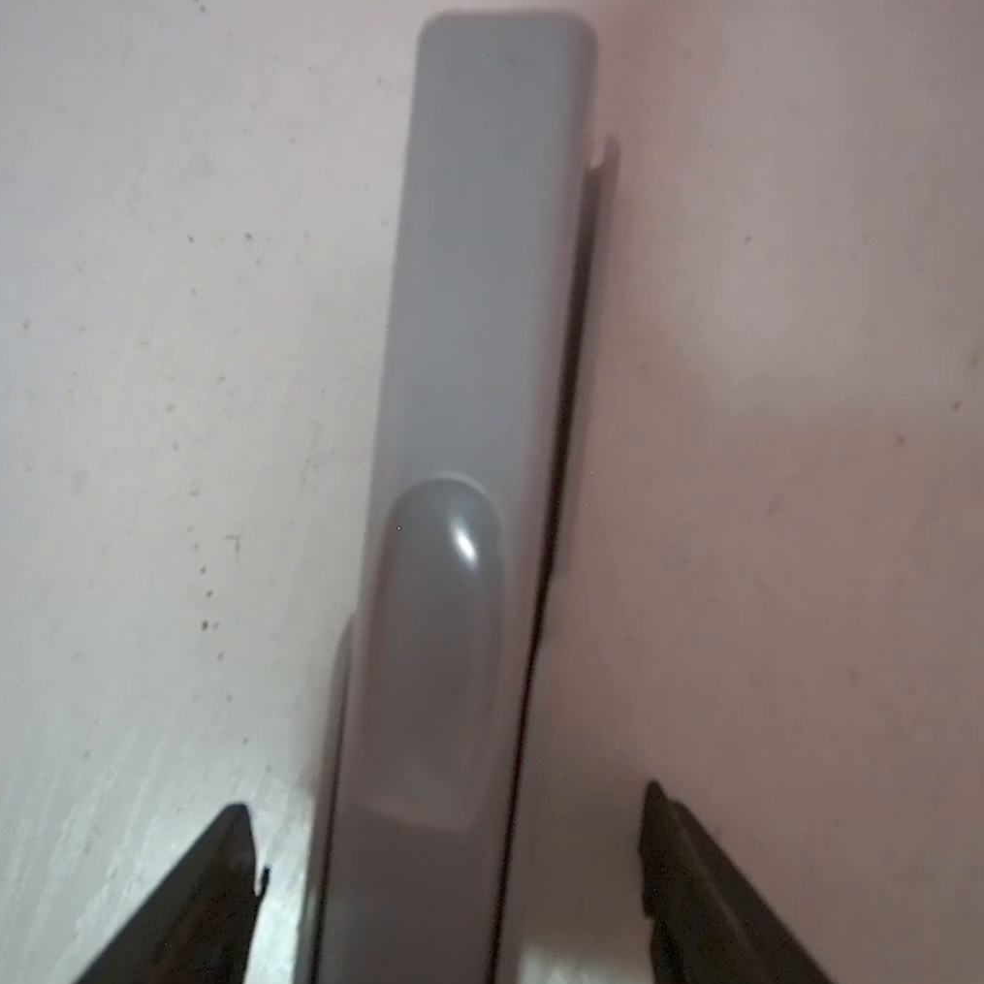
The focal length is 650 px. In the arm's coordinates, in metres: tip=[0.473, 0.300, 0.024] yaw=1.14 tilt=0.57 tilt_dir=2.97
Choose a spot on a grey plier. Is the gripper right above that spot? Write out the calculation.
Grey plier: pixel (487, 395)
Spot straight below the gripper: (508, 813)
Offset right in the image ≈ 0.001 m
Offset up in the image ≈ 0.058 m
Image right, in the arm's axes = (cos(yaw), sin(yaw)) = (cos(1.14), sin(1.14)) = (0.418, 0.909)
Image up, in the arm's axes = (-sin(yaw), cos(yaw)) = (-0.909, 0.418)
Move = offset right * image right + offset up * image up = 0.001 * (0.418, 0.909) + 0.058 * (-0.909, 0.418) = (-0.052, 0.025) m
New position = tip + move = (0.473, 0.300) + (-0.052, 0.025) = (0.421, 0.325) m
Length of the move = sqrt((-0.052)^2 + 0.025^2) = 0.058 m
Lined up (within 0.02 m)? 0.058 >= 0.02, so no
